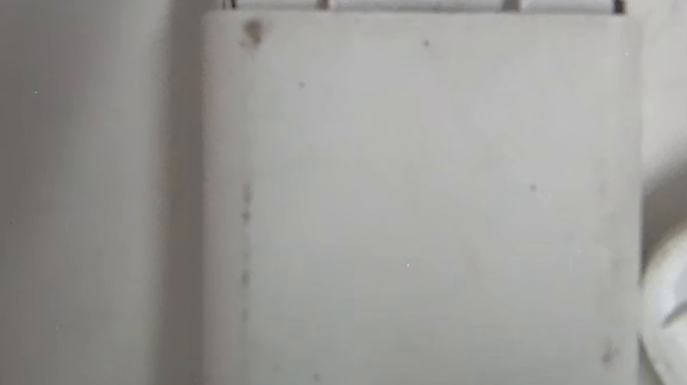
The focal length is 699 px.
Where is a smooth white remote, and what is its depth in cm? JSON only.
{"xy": [421, 249], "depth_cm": 8.2}
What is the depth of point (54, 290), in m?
0.109
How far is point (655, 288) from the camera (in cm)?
9.7
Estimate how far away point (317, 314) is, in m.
0.082
